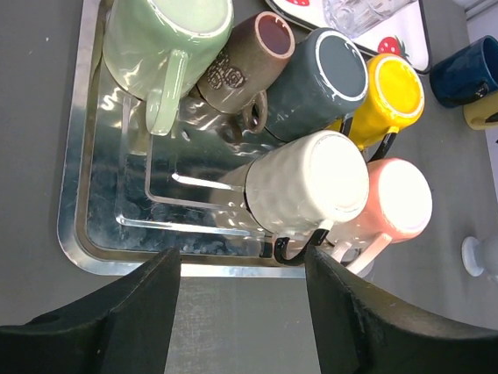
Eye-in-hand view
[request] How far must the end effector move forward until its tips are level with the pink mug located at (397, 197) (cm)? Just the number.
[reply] 13.7
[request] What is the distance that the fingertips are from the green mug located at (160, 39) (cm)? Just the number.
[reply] 17.1
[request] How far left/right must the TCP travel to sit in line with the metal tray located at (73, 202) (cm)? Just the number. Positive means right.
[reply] -12.6
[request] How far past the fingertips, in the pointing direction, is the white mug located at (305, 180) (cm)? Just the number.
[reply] 11.7
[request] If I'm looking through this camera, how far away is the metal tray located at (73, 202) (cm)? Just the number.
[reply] 25.4
